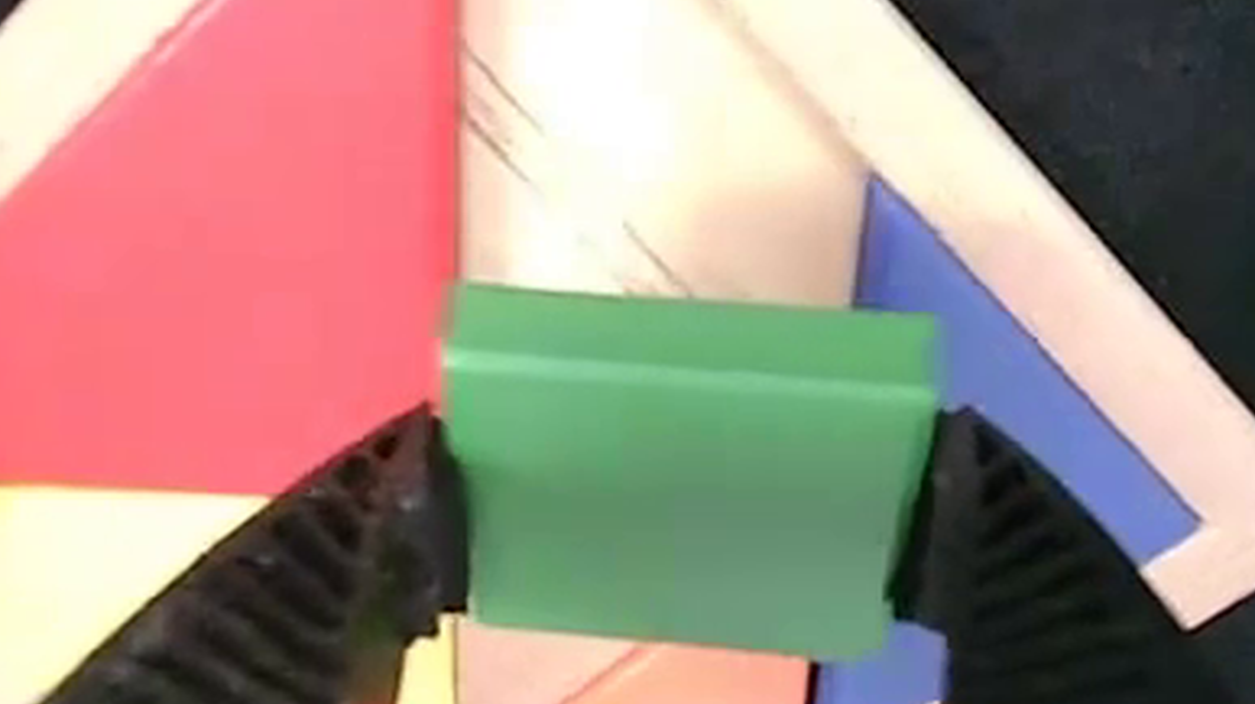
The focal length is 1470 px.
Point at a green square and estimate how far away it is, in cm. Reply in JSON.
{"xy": [692, 472], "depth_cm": 12.0}
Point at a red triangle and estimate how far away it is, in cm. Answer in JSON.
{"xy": [202, 300], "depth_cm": 13.9}
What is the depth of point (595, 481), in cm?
12.2
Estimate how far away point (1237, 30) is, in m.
0.13
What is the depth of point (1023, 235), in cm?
13.6
